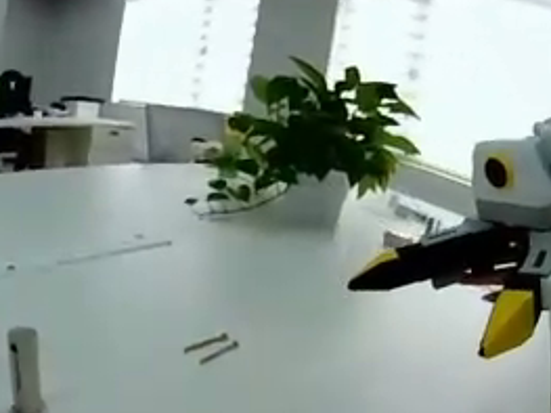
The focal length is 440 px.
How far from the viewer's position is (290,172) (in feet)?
2.773

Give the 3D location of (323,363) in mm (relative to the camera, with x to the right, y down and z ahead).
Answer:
(50, 147, 404)

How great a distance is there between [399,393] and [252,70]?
2.990 metres

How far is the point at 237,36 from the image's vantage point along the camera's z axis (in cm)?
329.2

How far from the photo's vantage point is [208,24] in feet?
11.359

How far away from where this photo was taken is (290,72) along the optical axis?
294.9cm

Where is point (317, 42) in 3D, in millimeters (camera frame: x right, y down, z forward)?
(314, -1094, 2813)

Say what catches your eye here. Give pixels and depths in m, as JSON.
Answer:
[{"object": "potted plant", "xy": [311, 139], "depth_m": 0.915}]

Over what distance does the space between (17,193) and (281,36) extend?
254.5 centimetres

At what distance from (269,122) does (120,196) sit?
34.6 cm

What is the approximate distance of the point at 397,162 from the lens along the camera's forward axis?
3.523 feet

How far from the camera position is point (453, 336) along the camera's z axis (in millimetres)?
547

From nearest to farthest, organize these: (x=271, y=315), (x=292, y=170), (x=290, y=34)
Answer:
(x=271, y=315) → (x=292, y=170) → (x=290, y=34)

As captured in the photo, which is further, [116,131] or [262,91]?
[116,131]

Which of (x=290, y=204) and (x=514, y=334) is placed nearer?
(x=514, y=334)

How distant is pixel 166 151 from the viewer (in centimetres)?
176.4

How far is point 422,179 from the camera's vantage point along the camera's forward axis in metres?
2.437

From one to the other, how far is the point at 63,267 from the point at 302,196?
1.871ft
